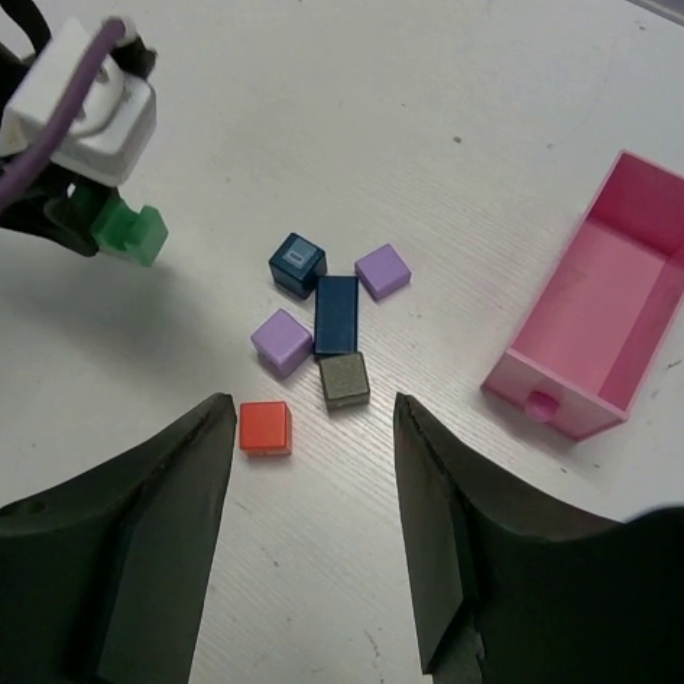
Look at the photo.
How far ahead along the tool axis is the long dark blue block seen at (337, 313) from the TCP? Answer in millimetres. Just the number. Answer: 184
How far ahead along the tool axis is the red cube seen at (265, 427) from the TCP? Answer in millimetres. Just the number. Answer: 102
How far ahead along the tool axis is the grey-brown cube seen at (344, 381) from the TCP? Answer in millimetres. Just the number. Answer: 130
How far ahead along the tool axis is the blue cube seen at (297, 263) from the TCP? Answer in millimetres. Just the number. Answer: 208
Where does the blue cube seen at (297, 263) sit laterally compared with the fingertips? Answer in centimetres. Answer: left: 2.3
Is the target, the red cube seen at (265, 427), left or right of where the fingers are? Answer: left
